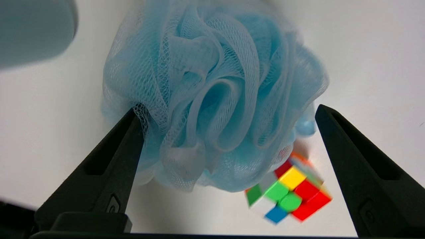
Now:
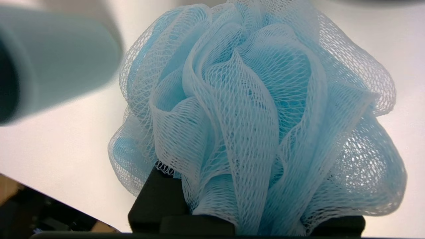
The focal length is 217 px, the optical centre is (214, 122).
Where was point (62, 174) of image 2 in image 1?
[5, 170]
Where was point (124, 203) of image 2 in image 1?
hidden
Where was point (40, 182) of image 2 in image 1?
out of view
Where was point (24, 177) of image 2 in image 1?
out of view
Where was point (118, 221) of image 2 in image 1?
hidden
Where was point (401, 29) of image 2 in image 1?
out of view
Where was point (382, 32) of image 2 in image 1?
out of view
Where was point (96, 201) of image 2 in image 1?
hidden
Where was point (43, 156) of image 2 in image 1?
out of view
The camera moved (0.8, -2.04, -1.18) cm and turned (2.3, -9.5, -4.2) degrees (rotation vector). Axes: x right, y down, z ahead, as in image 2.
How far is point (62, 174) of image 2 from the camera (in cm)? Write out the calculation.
Same point in image 1: (5, 170)
Lens distortion: small
Without the rotation = (5, 170) rotated by (-2.3, 9.5, 4.2) degrees = (61, 160)
Shift in y = 160 - 174 = -14 px
Pixels from centre = 160 - 122 = 38 px
Depth = (focal length * move down - pixels from centre * move ahead) / shift = (217 * (-2.04) - 38 * (-1.18)) / (-14) = (-442.68 - (-44.84)) / (-14) = -397.84 / (-14) = 28.4 cm
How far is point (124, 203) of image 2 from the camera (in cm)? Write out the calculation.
Same point in image 1: hidden, so can't triangulate
Depth by eye ~ 27.9 cm
